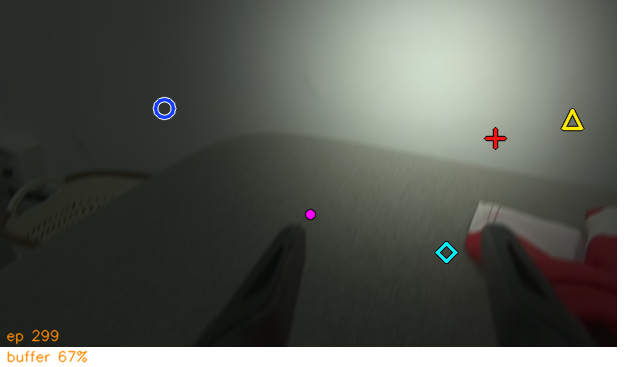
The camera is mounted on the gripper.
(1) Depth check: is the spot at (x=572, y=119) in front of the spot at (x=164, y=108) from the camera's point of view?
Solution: yes
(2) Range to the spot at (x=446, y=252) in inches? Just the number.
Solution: 11.8
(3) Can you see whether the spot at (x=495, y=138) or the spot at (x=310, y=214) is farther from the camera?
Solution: spot at (x=495, y=138)
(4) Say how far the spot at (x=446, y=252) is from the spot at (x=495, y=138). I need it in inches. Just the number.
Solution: 14.3
